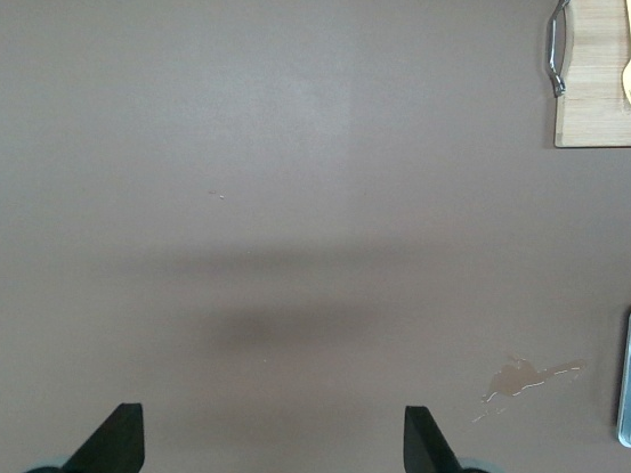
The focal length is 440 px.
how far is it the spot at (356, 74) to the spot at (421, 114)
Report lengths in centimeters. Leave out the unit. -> 9.0
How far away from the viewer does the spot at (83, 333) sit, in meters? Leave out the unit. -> 0.546
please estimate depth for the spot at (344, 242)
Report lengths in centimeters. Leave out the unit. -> 54.7
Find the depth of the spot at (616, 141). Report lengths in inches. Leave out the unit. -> 21.2
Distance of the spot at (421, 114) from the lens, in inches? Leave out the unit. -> 20.8
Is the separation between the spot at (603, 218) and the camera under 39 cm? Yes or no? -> no
